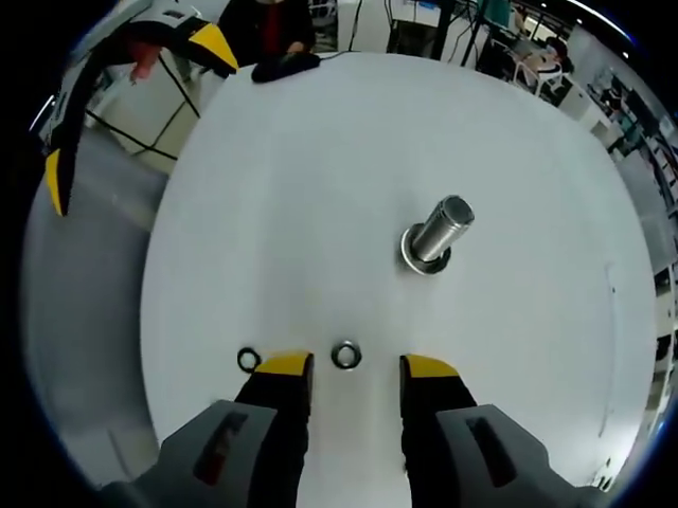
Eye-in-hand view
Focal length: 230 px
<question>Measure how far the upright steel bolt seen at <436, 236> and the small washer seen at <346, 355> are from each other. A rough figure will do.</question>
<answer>approximately 0.09 meters</answer>
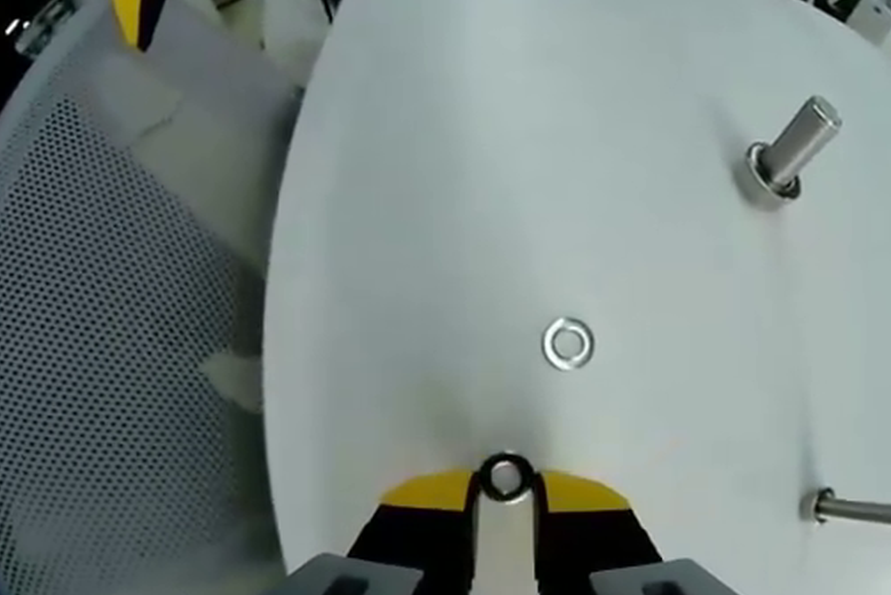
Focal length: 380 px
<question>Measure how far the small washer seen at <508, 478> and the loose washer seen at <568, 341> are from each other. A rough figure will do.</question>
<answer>approximately 0.05 meters</answer>
